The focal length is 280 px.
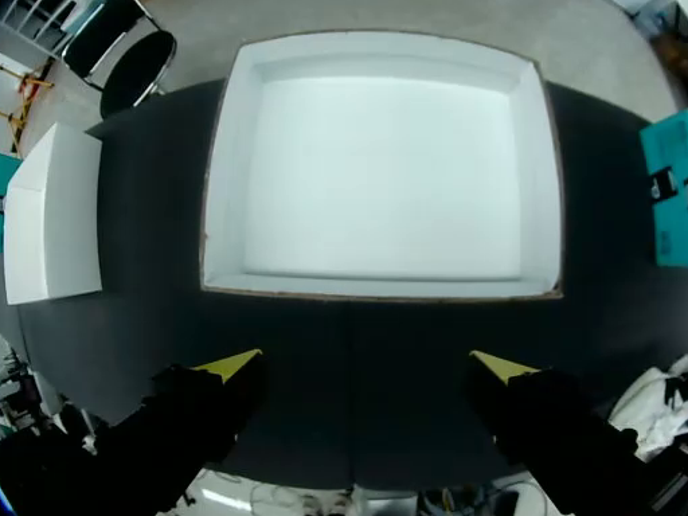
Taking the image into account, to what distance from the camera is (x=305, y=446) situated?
36.4 cm

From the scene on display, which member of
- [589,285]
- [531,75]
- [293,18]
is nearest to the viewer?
[531,75]

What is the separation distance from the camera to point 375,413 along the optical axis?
0.353 metres

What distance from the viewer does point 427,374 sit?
345 mm

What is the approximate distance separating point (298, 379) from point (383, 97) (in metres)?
0.402

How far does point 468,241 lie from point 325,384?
0.267 metres

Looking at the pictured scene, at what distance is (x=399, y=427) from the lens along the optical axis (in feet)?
1.149

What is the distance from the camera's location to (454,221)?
1.102 feet

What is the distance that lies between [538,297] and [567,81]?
3.682 ft

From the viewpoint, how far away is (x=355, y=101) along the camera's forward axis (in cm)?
34.3

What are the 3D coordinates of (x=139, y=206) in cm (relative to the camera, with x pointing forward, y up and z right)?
(38.1, 8.2, -34.7)

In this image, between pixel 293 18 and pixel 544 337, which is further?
pixel 293 18

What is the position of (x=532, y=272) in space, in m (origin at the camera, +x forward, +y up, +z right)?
(0.294, -0.019, 0.231)

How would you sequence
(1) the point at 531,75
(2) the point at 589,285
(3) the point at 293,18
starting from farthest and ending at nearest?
(3) the point at 293,18 → (2) the point at 589,285 → (1) the point at 531,75

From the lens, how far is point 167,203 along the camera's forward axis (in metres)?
0.374

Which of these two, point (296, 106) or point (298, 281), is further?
point (296, 106)

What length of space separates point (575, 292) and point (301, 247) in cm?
40.6

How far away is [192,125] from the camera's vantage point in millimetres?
368

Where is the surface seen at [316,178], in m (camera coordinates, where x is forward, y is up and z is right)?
(0.350, 0.101, -0.036)

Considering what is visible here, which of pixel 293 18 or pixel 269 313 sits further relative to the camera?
pixel 293 18

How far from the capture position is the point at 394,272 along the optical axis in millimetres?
344

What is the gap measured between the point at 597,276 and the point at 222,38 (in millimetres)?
1205

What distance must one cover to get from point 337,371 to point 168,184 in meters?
0.374
